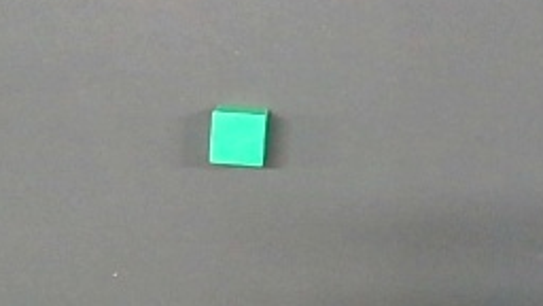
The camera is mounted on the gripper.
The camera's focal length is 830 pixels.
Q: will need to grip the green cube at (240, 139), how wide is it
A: 0.042 meters
